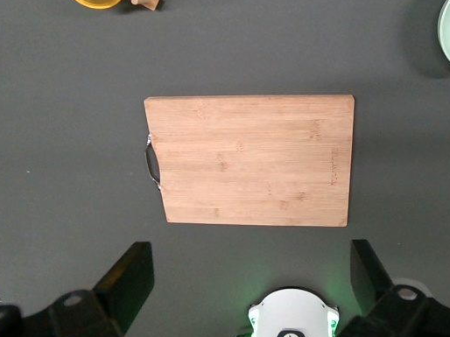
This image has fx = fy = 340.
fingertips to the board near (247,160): 0.404 m
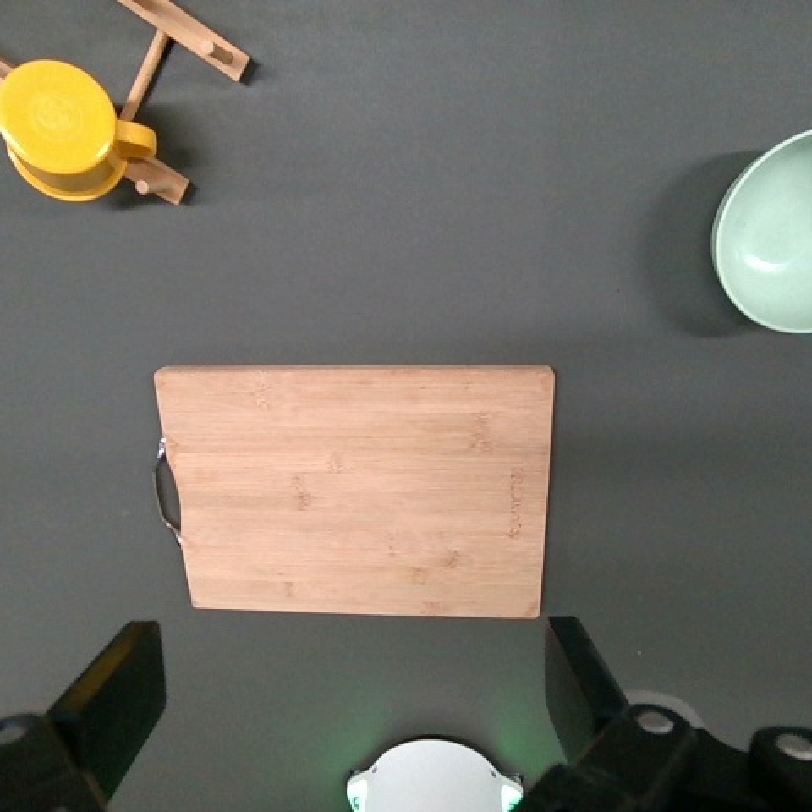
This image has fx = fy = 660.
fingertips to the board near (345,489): 0.409 m
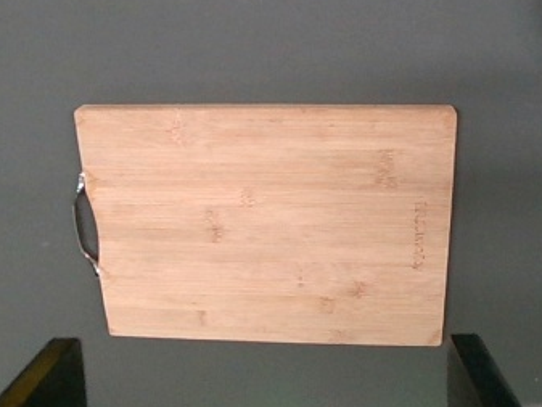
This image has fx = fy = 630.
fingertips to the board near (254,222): 0.407 m
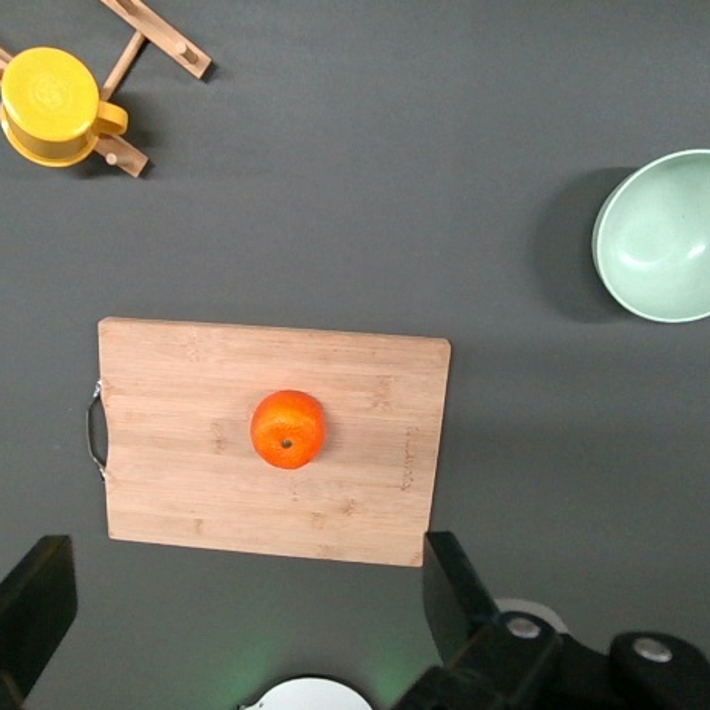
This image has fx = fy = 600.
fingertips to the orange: 0.357 m
